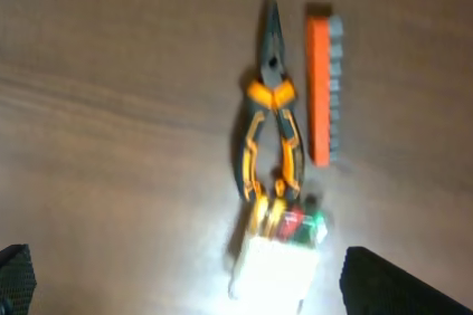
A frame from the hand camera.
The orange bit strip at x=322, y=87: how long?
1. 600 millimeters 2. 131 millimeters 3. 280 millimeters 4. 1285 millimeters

2

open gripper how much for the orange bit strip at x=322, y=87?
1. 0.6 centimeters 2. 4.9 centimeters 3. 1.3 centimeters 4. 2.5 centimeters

4

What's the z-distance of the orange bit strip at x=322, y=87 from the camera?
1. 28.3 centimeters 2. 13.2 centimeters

1

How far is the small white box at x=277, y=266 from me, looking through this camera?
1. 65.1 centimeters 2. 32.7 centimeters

2

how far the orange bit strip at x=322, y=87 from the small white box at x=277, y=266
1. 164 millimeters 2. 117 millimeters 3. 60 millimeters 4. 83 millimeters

1

